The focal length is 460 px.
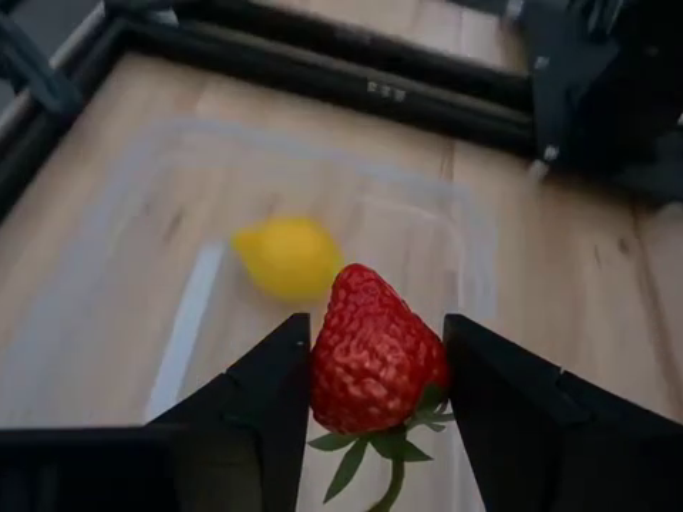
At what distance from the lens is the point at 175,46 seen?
0.320 meters

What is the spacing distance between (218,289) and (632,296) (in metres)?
0.257

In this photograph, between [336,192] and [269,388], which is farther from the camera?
[336,192]

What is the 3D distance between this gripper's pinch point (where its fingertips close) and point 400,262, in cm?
16.6

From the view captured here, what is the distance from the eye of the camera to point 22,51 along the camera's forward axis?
260 millimetres

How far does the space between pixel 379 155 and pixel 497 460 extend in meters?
0.260

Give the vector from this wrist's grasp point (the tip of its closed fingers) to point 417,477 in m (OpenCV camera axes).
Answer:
(0.026, 0.082, 0.102)

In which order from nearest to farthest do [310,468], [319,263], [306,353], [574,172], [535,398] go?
1. [535,398]
2. [306,353]
3. [310,468]
4. [319,263]
5. [574,172]

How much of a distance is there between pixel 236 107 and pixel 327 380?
0.263 m

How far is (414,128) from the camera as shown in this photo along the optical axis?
339 millimetres

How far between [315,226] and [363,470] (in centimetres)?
11.7

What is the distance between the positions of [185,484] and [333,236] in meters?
0.237

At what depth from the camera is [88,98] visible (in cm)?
28.8

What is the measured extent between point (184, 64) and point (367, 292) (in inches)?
11.35

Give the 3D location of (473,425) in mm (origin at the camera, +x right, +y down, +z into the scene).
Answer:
(25, 32, 87)

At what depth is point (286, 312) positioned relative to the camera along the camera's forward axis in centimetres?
24.2

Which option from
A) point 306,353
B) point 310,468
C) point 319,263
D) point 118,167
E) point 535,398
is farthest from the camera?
point 118,167

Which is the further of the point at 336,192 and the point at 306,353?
the point at 336,192

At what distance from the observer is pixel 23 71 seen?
0.854 ft

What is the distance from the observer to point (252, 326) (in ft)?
0.766

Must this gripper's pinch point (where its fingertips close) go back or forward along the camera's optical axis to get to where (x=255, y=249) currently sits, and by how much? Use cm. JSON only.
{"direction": "forward", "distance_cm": 11.3}

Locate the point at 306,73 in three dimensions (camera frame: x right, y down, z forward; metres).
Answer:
(-0.025, -0.130, 0.327)

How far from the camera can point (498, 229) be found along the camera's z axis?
30.3 centimetres

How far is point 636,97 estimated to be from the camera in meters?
0.297

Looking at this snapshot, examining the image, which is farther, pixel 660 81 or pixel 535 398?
pixel 660 81

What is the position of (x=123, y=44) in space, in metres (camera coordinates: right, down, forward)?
(-0.154, -0.149, 0.321)

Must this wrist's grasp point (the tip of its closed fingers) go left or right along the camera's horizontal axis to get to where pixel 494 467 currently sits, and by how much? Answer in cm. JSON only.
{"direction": "right", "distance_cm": 1.7}
